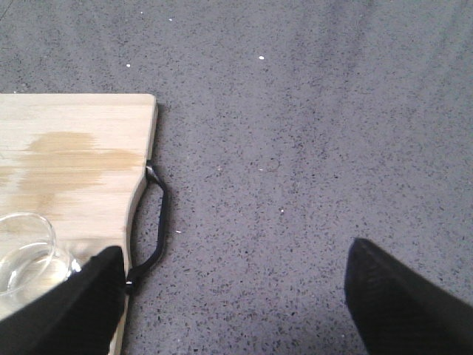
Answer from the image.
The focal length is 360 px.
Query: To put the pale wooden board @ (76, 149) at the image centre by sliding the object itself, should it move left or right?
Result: right
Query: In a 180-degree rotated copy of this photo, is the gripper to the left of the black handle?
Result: yes
